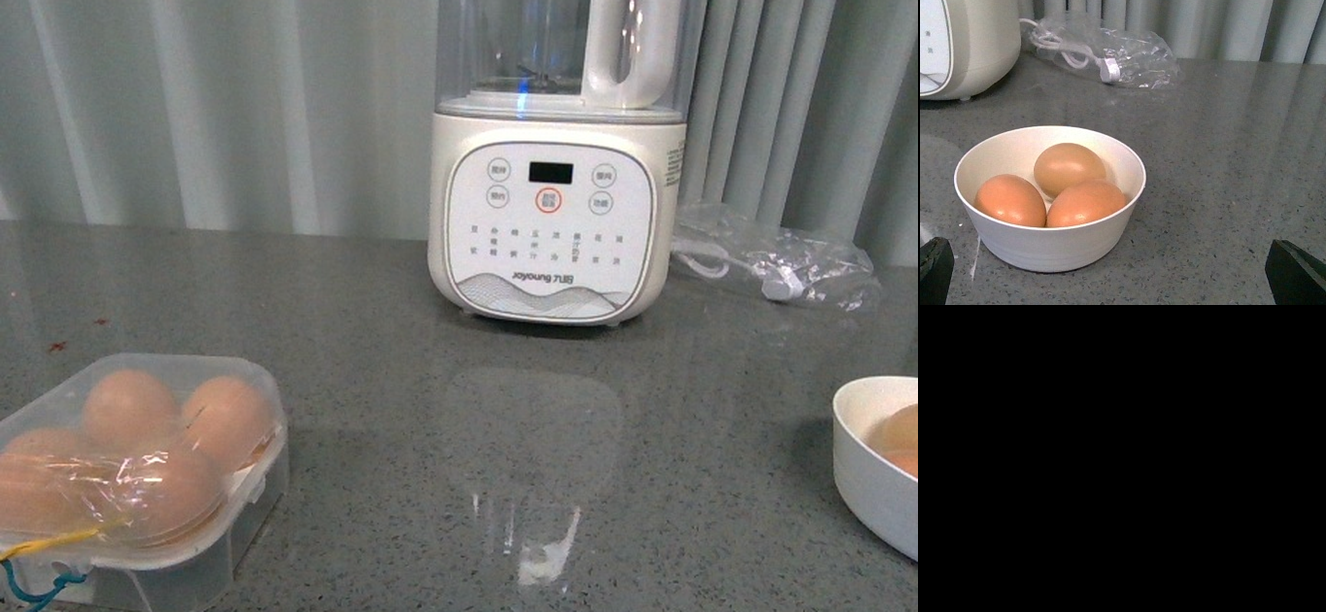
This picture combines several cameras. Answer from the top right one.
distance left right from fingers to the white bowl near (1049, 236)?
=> Left 19 mm
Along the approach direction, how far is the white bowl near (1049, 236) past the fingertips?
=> 76 mm
